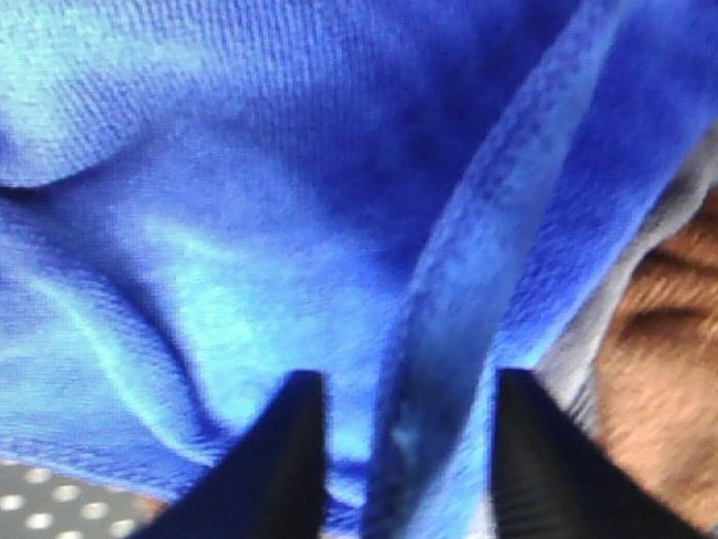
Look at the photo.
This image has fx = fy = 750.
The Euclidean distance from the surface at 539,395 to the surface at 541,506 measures 2 centimeters.
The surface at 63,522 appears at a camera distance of 24 centimeters.
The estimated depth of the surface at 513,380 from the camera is 11 centimeters.
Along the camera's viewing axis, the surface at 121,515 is 24 centimeters out.
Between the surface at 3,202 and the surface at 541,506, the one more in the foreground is the surface at 541,506.
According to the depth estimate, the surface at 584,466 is 9 centimeters from the camera.
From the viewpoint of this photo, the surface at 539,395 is 11 centimeters away.
